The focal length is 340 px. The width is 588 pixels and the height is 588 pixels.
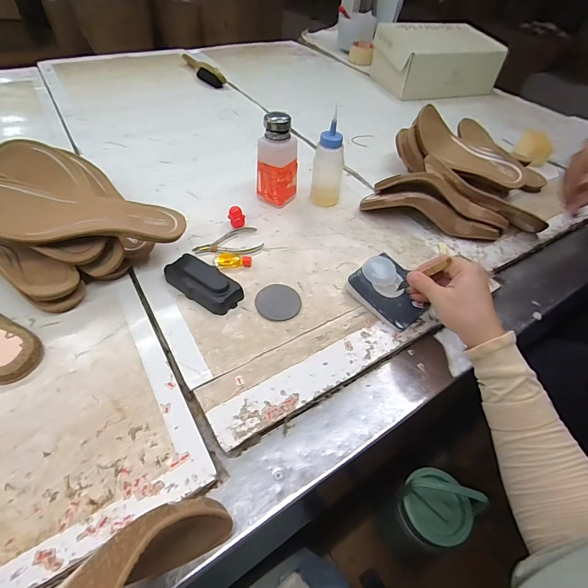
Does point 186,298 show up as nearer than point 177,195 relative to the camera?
Yes

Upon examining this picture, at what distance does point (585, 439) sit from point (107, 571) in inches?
30.14

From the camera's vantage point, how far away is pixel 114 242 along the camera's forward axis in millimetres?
443

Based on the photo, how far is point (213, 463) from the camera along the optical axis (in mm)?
325

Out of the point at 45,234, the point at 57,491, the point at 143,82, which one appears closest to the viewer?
the point at 57,491

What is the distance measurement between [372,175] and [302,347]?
1.411 ft

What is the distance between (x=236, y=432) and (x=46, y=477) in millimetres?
167

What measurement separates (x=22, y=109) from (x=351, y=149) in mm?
772

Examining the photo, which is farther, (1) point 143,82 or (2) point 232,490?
(1) point 143,82

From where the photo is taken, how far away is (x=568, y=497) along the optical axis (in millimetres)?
298

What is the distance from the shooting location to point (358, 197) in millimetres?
617

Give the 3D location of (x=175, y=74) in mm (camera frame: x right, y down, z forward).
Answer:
(-332, -617, 967)

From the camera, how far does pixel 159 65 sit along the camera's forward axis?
100.1cm

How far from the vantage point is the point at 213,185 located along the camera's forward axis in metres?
0.623

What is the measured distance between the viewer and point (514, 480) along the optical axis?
1.087 feet

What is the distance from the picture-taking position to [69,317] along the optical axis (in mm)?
417

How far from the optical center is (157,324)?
0.416 metres

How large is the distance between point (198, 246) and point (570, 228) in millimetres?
636

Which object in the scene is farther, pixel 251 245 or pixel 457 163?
pixel 457 163

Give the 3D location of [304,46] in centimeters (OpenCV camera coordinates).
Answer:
(3.7, -88.2, 122.8)

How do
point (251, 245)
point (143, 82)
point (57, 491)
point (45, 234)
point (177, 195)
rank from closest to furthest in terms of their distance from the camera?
point (57, 491)
point (45, 234)
point (251, 245)
point (177, 195)
point (143, 82)

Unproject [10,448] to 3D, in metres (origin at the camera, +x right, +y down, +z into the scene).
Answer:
(-0.261, 0.142, 0.317)

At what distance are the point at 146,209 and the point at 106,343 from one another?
0.590ft
